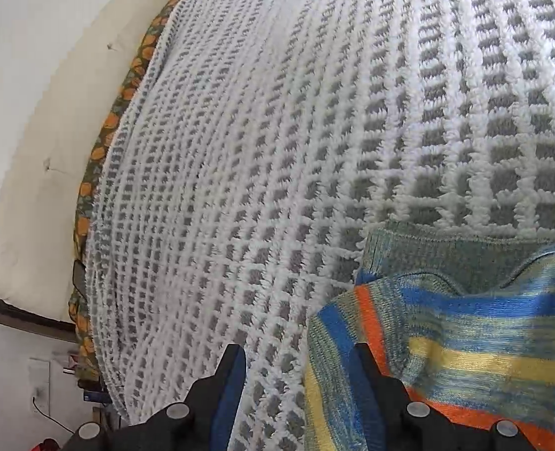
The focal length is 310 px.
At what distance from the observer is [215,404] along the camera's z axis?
0.076m

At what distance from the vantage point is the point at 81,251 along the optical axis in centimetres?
69.1

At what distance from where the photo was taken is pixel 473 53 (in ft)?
0.552

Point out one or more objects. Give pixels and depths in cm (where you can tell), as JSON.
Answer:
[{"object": "blanket", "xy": [340, 131]}, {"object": "sweater", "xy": [539, 360]}, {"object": "cream headboard cushion", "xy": [56, 131], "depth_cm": 69.6}]

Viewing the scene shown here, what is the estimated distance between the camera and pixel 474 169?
15.2 centimetres

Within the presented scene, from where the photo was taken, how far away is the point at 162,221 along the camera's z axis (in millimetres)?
479

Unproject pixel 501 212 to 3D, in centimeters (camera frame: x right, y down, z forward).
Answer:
(11.7, -1.2, 13.0)

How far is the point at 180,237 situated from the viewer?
1.308ft

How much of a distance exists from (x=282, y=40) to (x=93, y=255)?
1.813 ft

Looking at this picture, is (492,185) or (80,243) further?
(80,243)

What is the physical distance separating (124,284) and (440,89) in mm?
572

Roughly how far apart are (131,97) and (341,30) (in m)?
0.663

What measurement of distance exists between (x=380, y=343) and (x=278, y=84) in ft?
0.968

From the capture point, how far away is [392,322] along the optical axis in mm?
140

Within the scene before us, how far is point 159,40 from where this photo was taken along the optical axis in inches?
29.10

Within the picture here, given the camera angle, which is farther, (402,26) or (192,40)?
(192,40)

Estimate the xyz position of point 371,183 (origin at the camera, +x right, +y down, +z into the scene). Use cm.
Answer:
(6.7, -3.2, 21.2)

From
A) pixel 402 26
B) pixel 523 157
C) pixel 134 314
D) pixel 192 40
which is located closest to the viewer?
pixel 523 157
